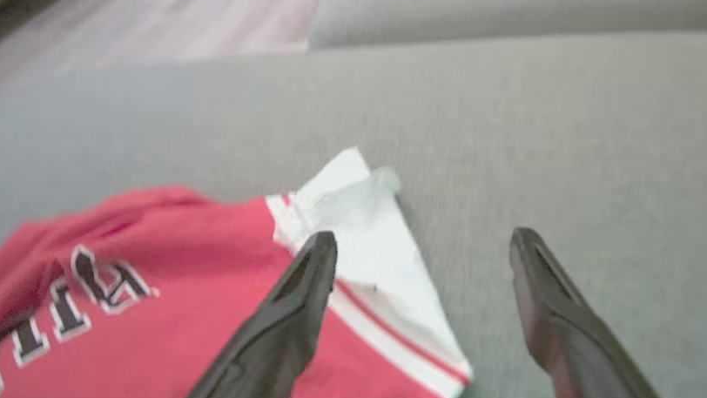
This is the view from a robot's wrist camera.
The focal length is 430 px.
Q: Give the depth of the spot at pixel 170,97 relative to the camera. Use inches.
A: 17.2 in
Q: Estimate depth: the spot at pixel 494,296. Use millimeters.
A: 205 mm
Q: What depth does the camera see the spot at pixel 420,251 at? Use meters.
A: 0.232 m
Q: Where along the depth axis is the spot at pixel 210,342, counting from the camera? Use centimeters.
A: 18.5 cm
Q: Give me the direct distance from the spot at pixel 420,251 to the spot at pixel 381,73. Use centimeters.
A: 19.7 cm
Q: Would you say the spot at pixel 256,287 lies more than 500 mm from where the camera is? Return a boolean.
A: False
